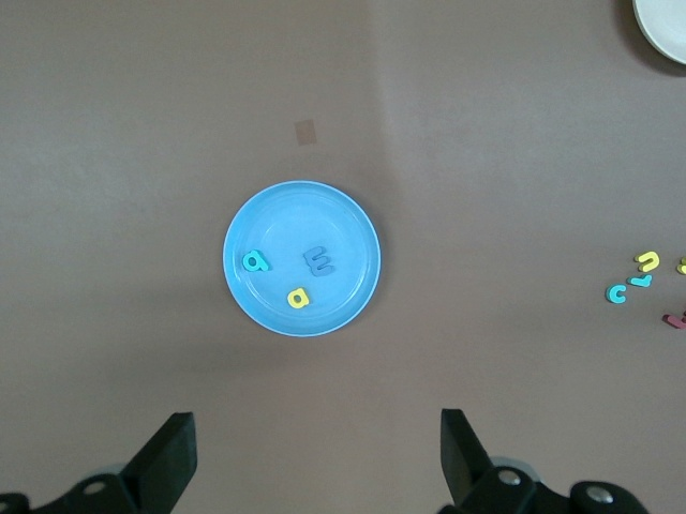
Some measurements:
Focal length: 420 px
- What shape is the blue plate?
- The blue plate is round.
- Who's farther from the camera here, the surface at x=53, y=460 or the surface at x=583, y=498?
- the surface at x=53, y=460
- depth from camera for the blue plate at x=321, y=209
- approximately 530mm
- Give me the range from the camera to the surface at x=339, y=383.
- approximately 568mm
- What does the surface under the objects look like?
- It is a plain, smooth, greyish-beige surface.
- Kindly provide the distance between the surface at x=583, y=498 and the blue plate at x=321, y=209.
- approximately 461mm
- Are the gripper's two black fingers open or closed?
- The gripper's fingers are open, with a wide gap between them.
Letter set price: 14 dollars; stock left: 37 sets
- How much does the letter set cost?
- The letter set costs 14 dollars.
